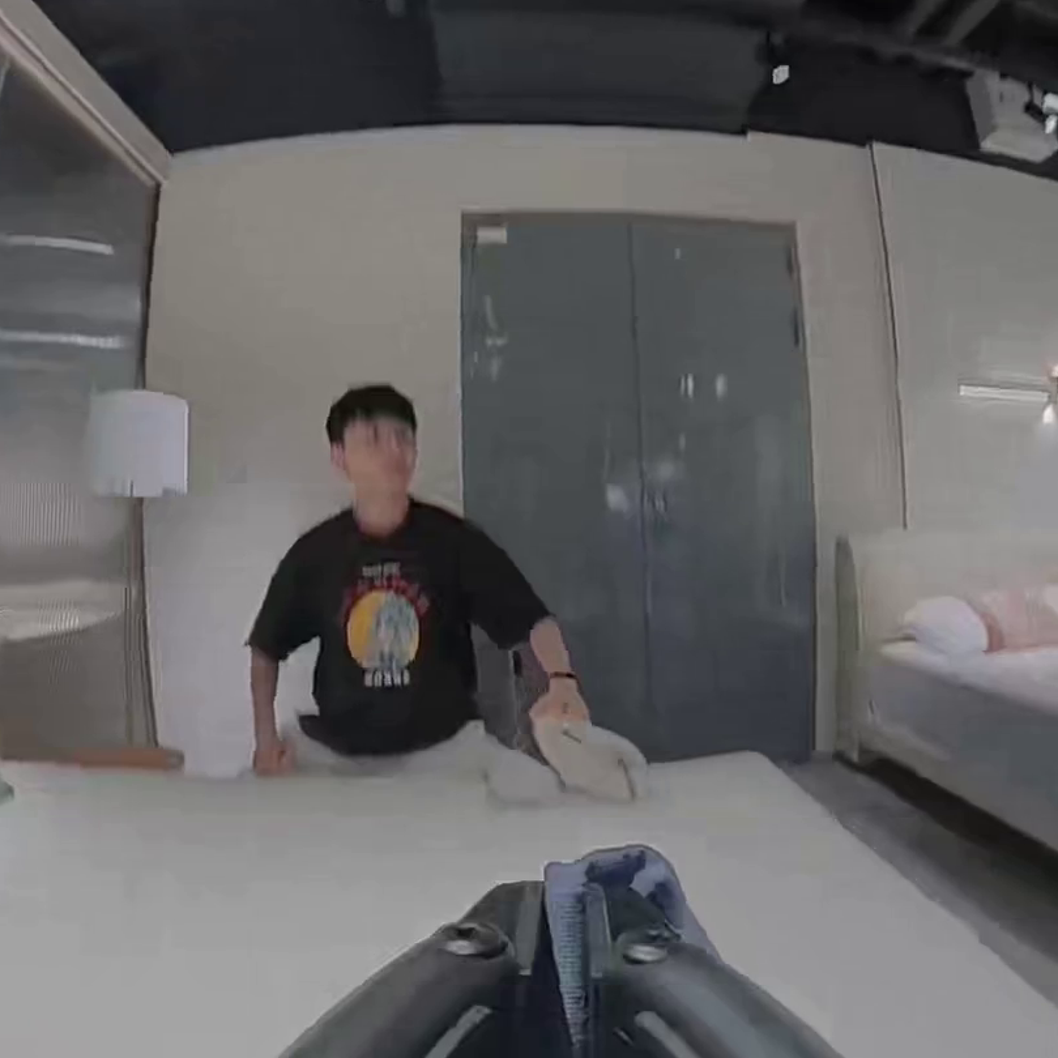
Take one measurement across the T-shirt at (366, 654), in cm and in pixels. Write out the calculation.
Real span ≈ 58.1 cm
Endpoints: (311, 734), (461, 519)
Apparent span = √((461 − 311)² + (734 − 519)²) = 262 px
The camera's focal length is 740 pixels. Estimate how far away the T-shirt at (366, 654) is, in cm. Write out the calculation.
Depth = focal length × real span ÷ apparent span = 740 × 58.1 ÷ 262 = 164.1 cm
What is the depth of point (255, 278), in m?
2.786
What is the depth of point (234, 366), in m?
2.784
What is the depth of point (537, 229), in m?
2.890
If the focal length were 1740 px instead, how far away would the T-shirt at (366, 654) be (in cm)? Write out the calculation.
Depth = focal length × real span ÷ apparent span = 1740 × 58.1 ÷ 262 = 385.9 cm
